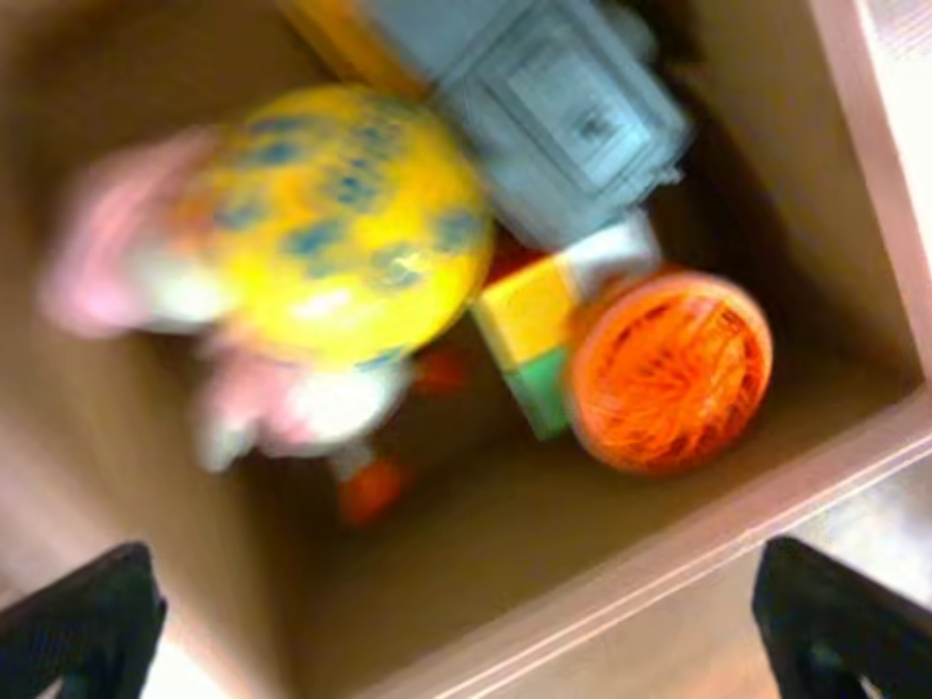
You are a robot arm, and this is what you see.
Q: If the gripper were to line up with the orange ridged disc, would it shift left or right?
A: Right
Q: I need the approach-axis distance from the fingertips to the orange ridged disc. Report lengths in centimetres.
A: Approx. 7.9 centimetres
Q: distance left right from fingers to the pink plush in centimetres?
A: Left: 9.0 centimetres
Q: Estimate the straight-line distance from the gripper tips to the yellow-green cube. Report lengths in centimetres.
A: Approx. 9.5 centimetres
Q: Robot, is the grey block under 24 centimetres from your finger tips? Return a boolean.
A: True
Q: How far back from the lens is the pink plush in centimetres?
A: Approx. 16.2 centimetres
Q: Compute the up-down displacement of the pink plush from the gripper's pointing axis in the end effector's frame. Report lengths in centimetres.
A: Up: 2.1 centimetres
